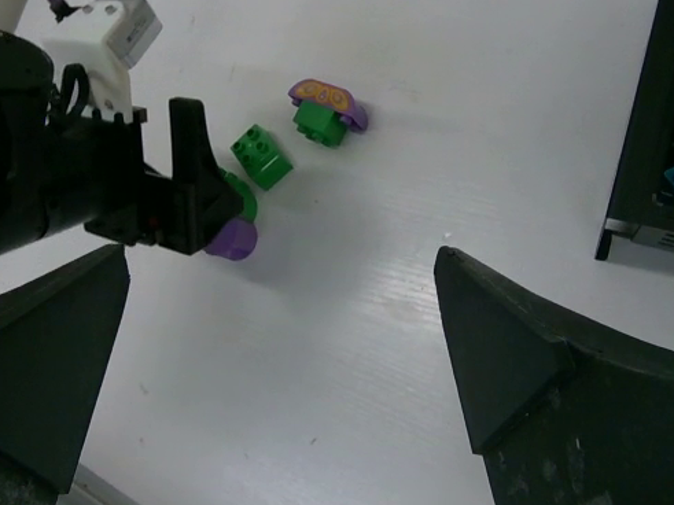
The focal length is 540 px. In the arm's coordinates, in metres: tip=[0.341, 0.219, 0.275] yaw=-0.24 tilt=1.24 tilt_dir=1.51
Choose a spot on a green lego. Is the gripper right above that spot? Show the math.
Green lego: at (256, 151)
Going straight down, the gripper lands at: (465, 327)
Offset right in the picture ≈ -0.153 m
Offset up in the picture ≈ 0.147 m
Picture right, in the arm's axes = (cos(yaw), sin(yaw)) = (cos(-0.24), sin(-0.24)) = (0.971, -0.238)
Picture up, in the arm's axes = (-sin(yaw), cos(yaw)) = (0.238, 0.971)
Move = offset right × picture right + offset up × picture up = -0.153 × (0.971, -0.238) + 0.147 × (0.238, 0.971) = (-0.114, 0.179) m
Target = tip + move = (0.341, 0.219) + (-0.114, 0.179) = (0.227, 0.398) m
Length of the move = √((-0.114)² + 0.179²) = 0.212 m
Lined up (within 0.02 m)? 0.212 ≥ 0.02, so no
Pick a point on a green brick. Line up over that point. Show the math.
Green brick: at (253, 203)
Going straight down, the gripper lands at: (465, 327)
Offset right in the picture ≈ -0.165 m
Offset up in the picture ≈ 0.107 m
Picture right, in the arm's axes = (cos(yaw), sin(yaw)) = (cos(-0.24), sin(-0.24)) = (0.971, -0.238)
Picture up, in the arm's axes = (-sin(yaw), cos(yaw)) = (0.238, 0.971)
Move = offset right × picture right + offset up × picture up = -0.165 × (0.971, -0.238) + 0.107 × (0.238, 0.971) = (-0.135, 0.143) m
Target = tip + move = (0.341, 0.219) + (-0.135, 0.143) = (0.206, 0.362) m
Length of the move = √((-0.135)² + 0.143²) = 0.197 m
Lined up before the move (within 0.02 m)? 0.197 ≥ 0.02, so no
